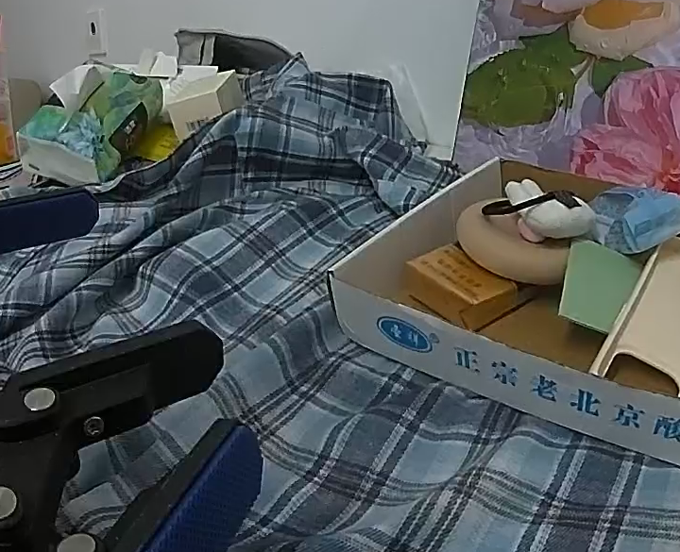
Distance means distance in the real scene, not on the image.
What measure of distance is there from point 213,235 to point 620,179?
0.30 m

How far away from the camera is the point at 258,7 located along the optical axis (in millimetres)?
704

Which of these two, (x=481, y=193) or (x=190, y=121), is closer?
(x=481, y=193)

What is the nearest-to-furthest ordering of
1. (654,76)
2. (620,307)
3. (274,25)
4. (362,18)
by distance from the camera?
(620,307), (654,76), (362,18), (274,25)

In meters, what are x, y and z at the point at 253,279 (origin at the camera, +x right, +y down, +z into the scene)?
(-0.057, 0.003, 0.378)

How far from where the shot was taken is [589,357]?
0.890 feet

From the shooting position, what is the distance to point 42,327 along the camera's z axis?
0.33 m

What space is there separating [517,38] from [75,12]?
996 millimetres

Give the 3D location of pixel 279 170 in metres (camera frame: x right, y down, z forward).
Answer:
(-0.055, -0.090, 0.499)

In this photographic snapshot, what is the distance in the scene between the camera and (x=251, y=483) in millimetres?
106

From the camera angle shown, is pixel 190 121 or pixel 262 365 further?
pixel 190 121

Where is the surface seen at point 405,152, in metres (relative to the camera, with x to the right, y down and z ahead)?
(0.050, -0.097, 0.449)

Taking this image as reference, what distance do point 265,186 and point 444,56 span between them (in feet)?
0.78

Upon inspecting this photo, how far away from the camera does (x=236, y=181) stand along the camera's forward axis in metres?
0.50

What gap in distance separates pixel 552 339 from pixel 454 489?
112 millimetres

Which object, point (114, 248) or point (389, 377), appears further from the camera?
point (114, 248)

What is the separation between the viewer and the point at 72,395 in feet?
0.36

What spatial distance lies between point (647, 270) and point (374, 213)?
8.60 inches

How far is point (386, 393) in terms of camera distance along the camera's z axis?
276 millimetres

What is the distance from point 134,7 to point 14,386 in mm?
965

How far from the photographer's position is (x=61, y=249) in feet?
1.36

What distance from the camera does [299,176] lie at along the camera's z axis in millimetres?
503

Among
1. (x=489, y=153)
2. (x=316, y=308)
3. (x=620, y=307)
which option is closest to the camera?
(x=620, y=307)
